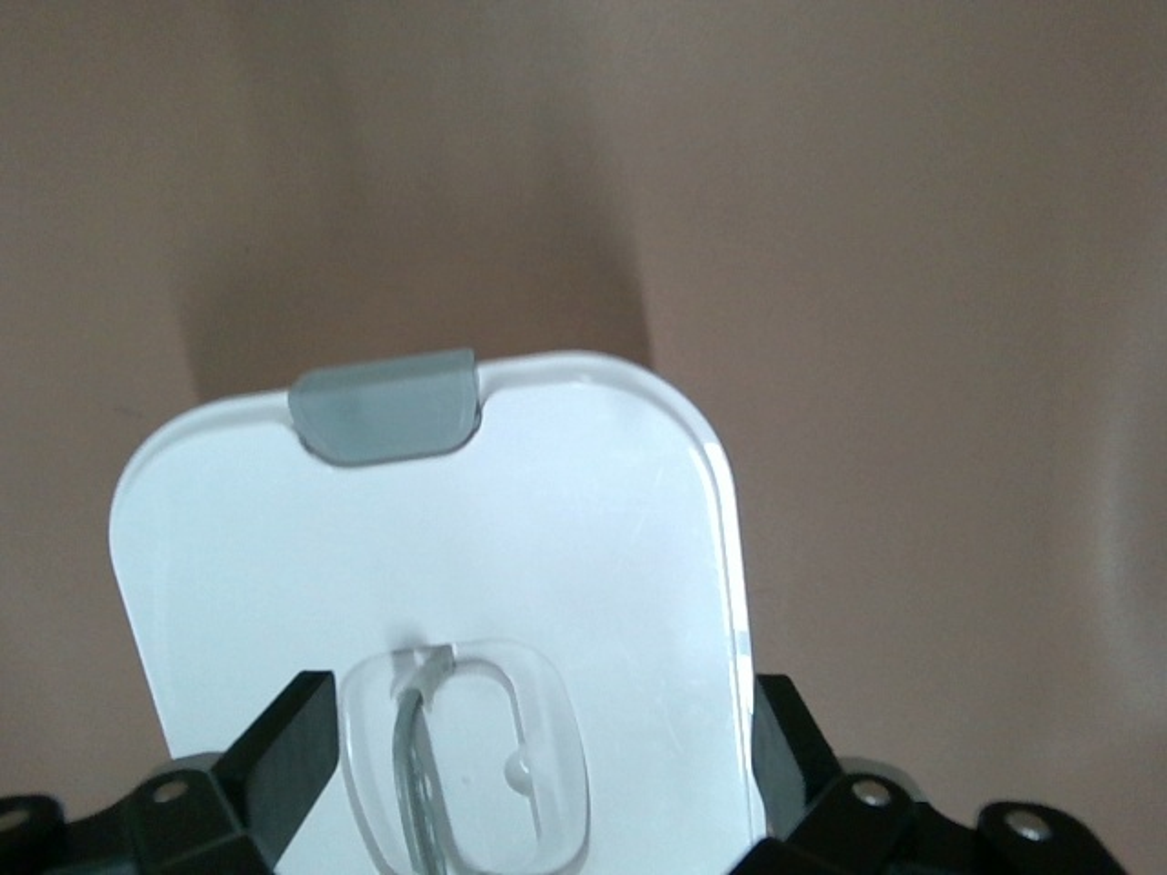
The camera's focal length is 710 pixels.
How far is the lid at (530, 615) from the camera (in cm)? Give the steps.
Physical size ≈ 23.3 cm
Edges: (140, 645), (745, 600)
Size in pixels = sqrt((745 - 140)^2 + (645 - 600)^2) = 607 px
Distance from the camera = focal length * physical size / size in pixels = 710 * 23.3 / 607 = 27.3 cm
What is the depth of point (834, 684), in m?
0.443
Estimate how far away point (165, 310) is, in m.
0.381
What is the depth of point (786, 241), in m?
0.378
